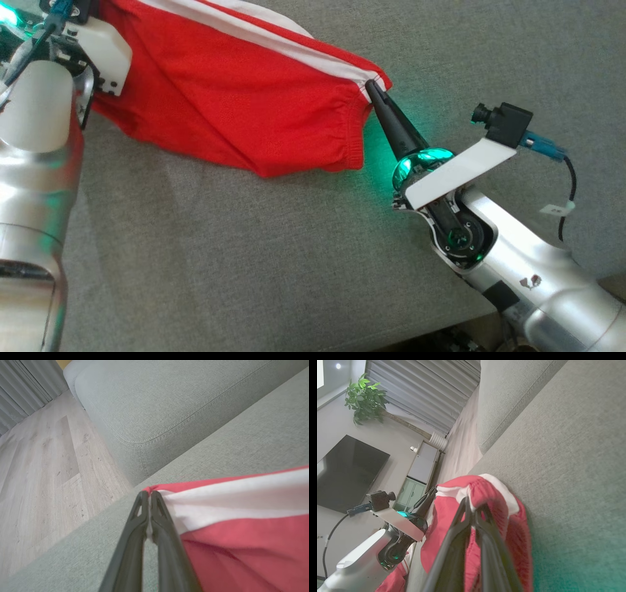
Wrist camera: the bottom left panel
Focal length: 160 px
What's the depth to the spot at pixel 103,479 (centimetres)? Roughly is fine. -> 82 cm
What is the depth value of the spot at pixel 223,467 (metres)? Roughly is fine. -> 0.15 m
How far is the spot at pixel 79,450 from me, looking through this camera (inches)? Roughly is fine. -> 44 in
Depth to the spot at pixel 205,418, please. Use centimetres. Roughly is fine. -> 32 cm
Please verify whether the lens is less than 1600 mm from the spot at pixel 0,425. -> no
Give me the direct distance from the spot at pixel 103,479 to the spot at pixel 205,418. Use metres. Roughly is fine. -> 0.64 m
